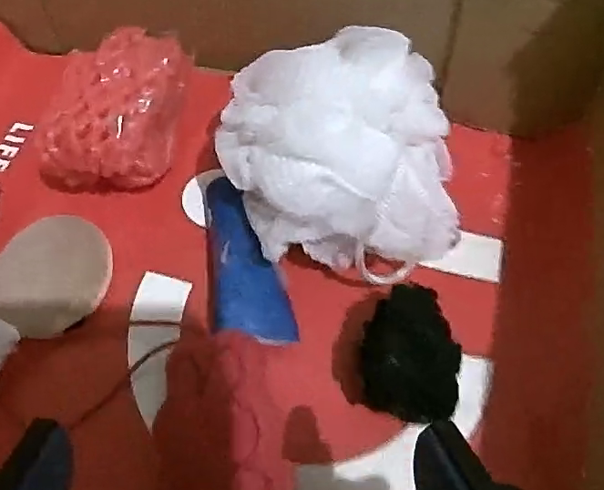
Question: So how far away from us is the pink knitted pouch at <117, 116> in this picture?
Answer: 7.9 inches.

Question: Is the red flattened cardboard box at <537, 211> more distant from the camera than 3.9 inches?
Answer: Yes.

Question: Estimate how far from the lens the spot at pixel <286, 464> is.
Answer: 6.1 inches.

